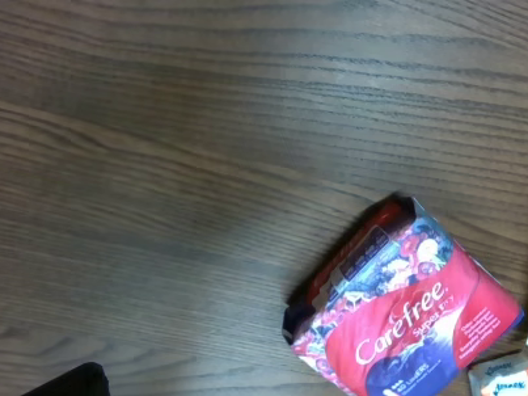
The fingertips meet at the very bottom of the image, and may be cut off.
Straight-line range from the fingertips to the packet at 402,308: 19 cm.
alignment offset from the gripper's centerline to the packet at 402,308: Right by 5 cm; down by 9 cm.
